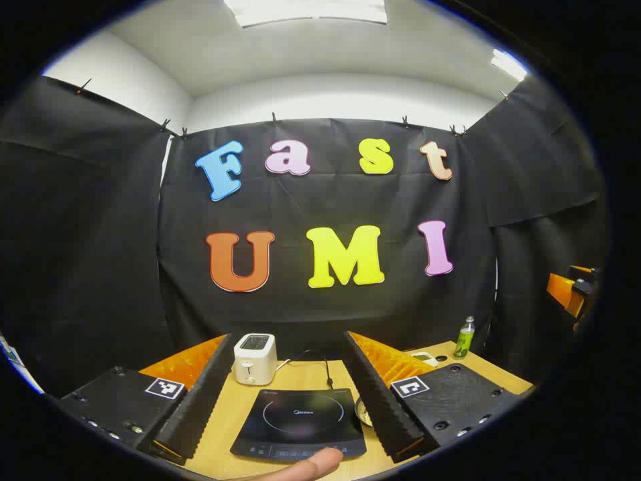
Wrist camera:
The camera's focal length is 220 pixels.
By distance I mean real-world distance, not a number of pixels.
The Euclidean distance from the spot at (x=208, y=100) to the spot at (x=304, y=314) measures 106.2 in.
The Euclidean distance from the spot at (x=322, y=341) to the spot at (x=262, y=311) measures 11.9 in.
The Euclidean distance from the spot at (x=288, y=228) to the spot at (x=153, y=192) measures 28.7 in.
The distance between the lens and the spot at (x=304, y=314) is 34.1 in.
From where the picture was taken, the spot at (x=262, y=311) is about 33.6 in away.
